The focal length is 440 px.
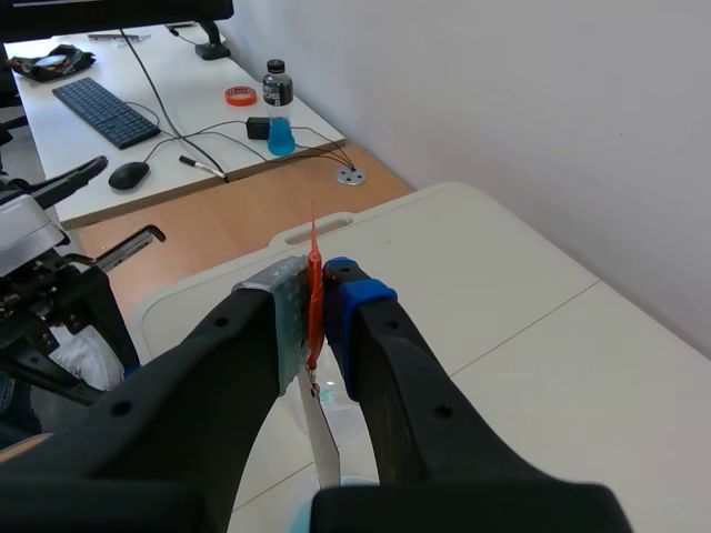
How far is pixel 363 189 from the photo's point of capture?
41.91 inches

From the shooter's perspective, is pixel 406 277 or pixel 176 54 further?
pixel 176 54

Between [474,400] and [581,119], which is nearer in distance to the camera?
[474,400]

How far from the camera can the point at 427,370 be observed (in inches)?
2.96

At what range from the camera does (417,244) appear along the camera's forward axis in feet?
1.977

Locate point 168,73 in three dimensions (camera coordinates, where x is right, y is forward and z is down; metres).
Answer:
(-0.638, 1.423, -0.630)

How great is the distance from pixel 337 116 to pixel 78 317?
1.099 meters

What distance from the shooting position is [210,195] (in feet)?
3.302

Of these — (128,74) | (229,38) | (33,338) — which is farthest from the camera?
(229,38)

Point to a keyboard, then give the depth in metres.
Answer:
[104,110], 1.203 metres

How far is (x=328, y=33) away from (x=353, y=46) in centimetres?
11.8

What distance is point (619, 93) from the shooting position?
23.44 inches

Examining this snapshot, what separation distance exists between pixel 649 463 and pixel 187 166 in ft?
3.458

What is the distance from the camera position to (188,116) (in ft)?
4.050

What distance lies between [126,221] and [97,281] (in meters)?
0.770

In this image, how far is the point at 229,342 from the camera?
0.274 ft

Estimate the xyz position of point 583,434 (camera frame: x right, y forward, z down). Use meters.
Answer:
(0.220, 0.426, 0.169)

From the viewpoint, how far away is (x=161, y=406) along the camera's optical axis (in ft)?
0.213

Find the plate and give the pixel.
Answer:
(301,519)
